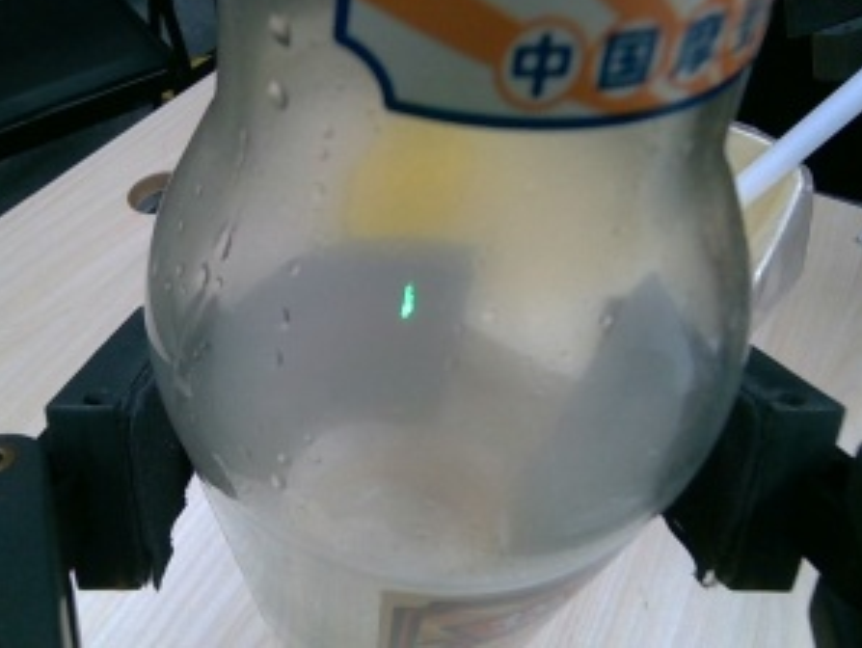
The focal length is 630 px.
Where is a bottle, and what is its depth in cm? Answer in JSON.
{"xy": [449, 287], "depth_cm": 5.4}
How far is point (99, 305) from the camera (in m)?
0.40
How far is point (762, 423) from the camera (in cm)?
7.1
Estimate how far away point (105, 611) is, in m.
0.28
